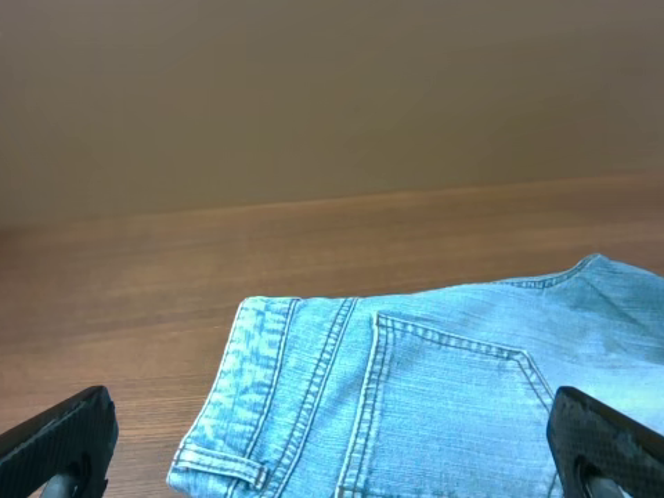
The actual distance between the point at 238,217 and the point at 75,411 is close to 52.8 centimeters.
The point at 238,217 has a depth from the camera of 59.9 centimeters.
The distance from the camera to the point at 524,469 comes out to 24.1 centimeters.
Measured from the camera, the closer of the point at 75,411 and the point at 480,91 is the point at 75,411.
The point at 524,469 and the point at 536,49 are 48.3 centimeters apart.
